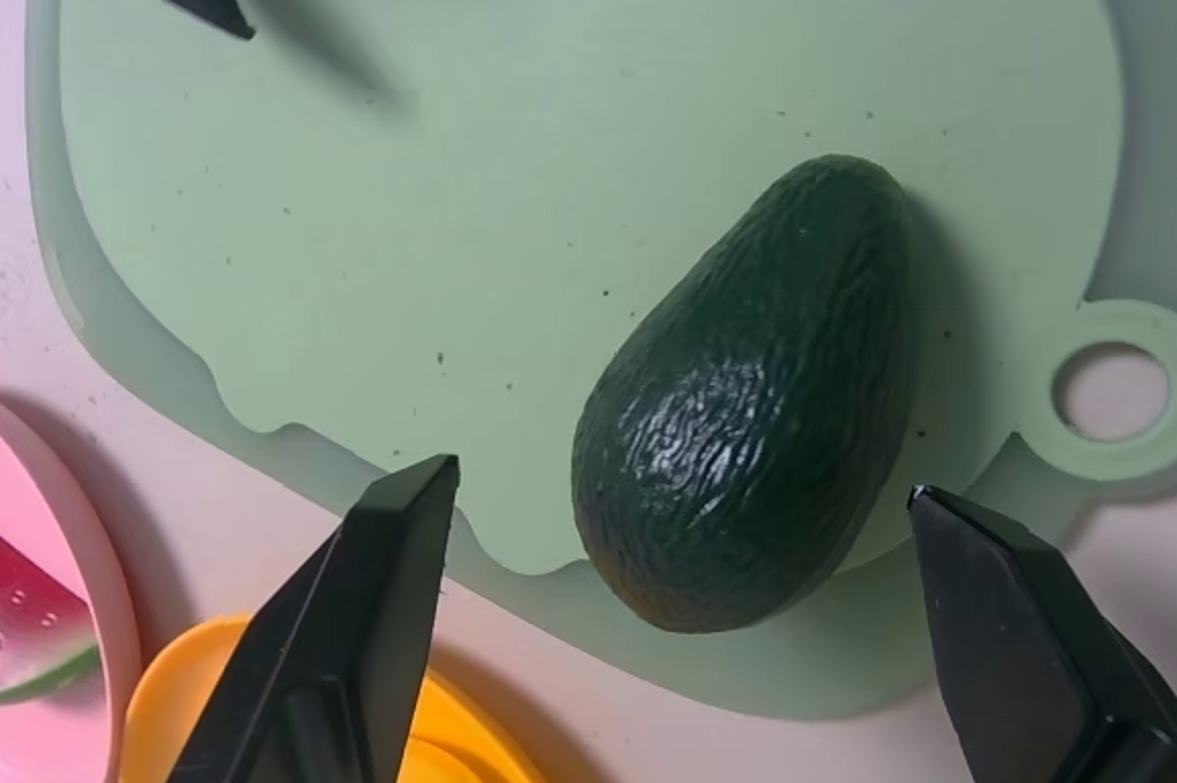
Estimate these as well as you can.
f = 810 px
Question: Ignore everything else; how wide is the avocado?
[A] 5 cm
[B] 12 cm
[C] 8 cm
[D] 3 cm
Answer: A

Question: Give me a length estimate for the avocado.
[A] 5 cm
[B] 13 cm
[C] 22 cm
[D] 8 cm
Answer: D

Question: Let me know the depth of the avocado.
[A] 7 cm
[B] 3 cm
[C] 4 cm
[D] 12 cm
Answer: D

